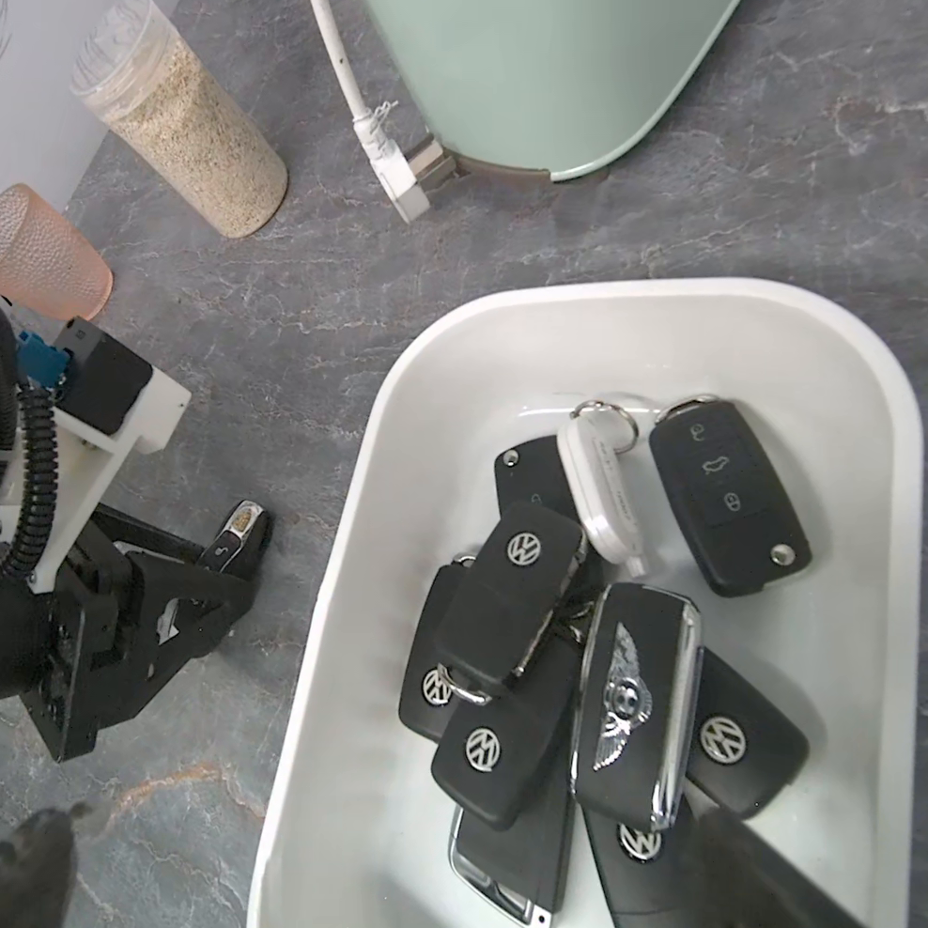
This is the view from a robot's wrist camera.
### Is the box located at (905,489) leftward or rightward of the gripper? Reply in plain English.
My answer: right.

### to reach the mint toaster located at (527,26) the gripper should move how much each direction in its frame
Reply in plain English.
Move the gripper 0.052m to the right, 0.119m up and 0.217m forward.

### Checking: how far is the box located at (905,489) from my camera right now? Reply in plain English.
I'd estimate 0.153m.

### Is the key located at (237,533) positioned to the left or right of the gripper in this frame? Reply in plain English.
The answer is left.

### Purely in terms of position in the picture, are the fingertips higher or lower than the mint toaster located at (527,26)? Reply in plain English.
In the picture, the fingertips appear lower than the mint toaster located at (527,26).

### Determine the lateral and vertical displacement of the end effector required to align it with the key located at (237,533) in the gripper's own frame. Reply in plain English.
The sideways and vertical offset from the gripper's axis to the key located at (237,533) is 0.079m to the left and 0.092m down.

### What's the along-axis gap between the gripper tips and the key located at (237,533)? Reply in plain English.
Looks like 0.219m.

